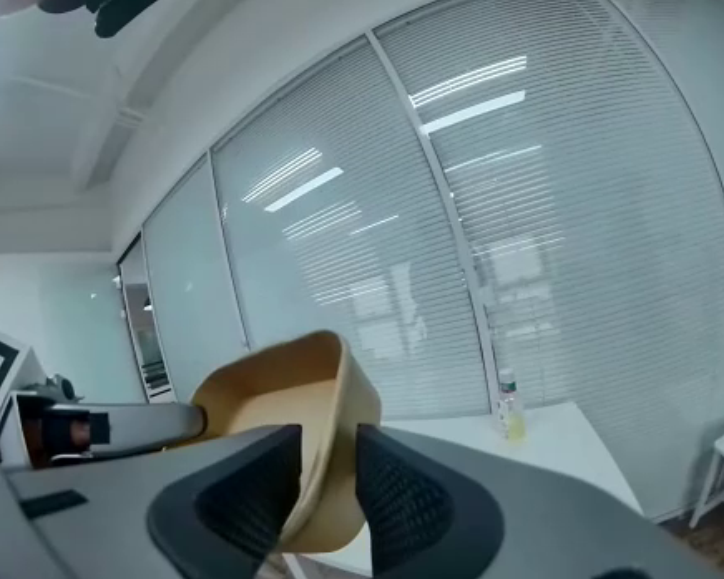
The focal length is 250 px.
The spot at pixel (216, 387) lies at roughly 0.157 m from the camera.
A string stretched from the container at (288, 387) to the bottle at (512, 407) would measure 0.661 m.
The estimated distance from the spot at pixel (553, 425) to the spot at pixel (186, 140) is 2.362 m.
